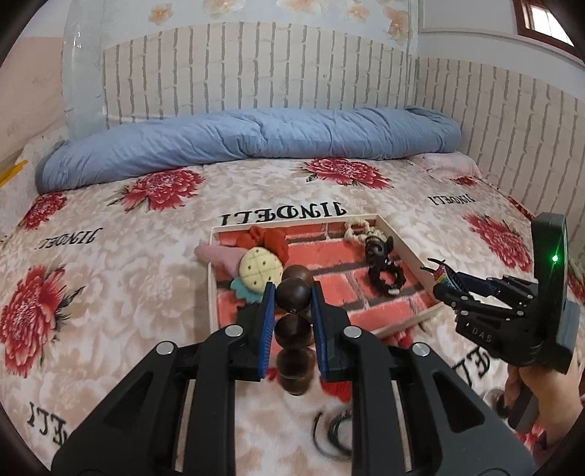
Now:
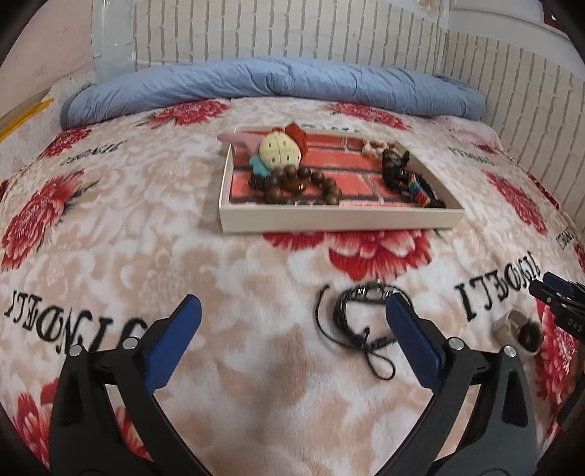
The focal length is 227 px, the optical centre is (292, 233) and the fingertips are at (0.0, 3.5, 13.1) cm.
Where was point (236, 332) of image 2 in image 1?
[252, 455]
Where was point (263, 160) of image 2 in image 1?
[244, 283]
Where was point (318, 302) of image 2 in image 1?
[315, 428]
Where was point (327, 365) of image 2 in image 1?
[327, 471]
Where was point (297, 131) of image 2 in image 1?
[277, 238]
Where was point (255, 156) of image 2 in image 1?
[236, 279]
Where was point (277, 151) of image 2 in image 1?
[258, 273]
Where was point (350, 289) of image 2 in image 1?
[341, 412]
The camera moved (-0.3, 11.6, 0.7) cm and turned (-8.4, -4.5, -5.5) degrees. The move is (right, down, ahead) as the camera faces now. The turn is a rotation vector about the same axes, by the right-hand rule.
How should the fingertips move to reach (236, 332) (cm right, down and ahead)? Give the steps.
Same point in image 1: (252, 455)
Lens distortion: too large to triangulate
Estimated depth ≈ 16.2 cm
Right of the camera ≈ -4.4 cm
Down from the camera ≈ 7.8 cm
From the fingertips = (right, down, depth) − fingertips = (-4.4, 7.8, 16.2) − (0.0, 3.5, 13.1) = (-4.4, 4.3, 3.1) cm
Would closing now pinch that exact spot? no
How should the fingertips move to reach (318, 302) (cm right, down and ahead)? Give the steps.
Same point in image 1: (315, 428)
Lens distortion: too large to triangulate
Estimated depth ≈ 18.5 cm
Right of the camera ≈ 2.3 cm
Down from the camera ≈ 5.9 cm
From the fingertips = (right, down, depth) − fingertips = (2.3, 5.9, 18.5) − (0.0, 3.5, 13.1) = (2.3, 2.4, 5.4) cm
Would closing now pinch that exact spot? no
